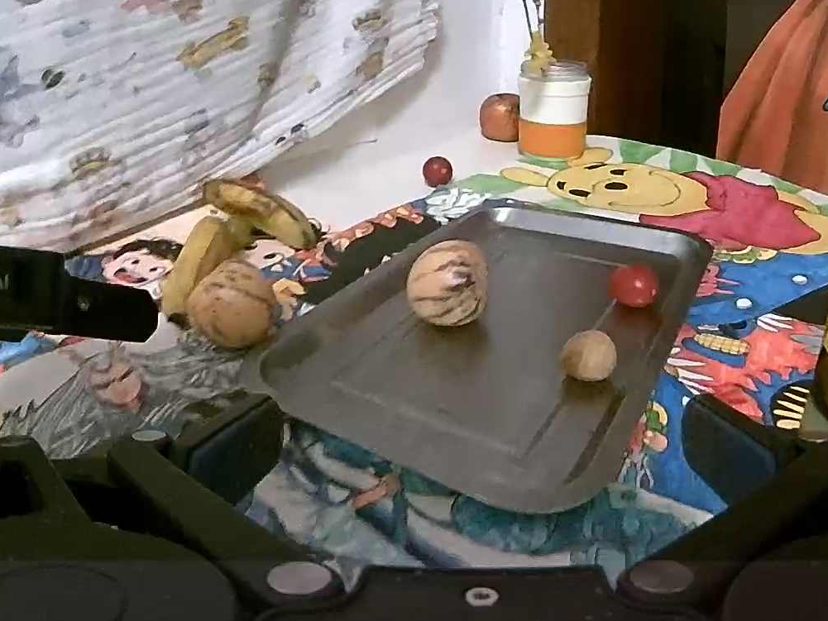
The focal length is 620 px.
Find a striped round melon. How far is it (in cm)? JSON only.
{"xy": [447, 282], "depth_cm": 36.8}
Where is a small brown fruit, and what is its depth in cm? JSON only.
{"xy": [589, 355], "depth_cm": 31.8}
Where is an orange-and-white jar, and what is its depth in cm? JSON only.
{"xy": [552, 116], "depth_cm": 68.3}
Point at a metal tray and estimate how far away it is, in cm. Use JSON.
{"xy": [391, 384], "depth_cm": 33.1}
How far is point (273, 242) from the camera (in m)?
0.501
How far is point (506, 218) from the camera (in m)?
0.530
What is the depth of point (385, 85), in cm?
64.6
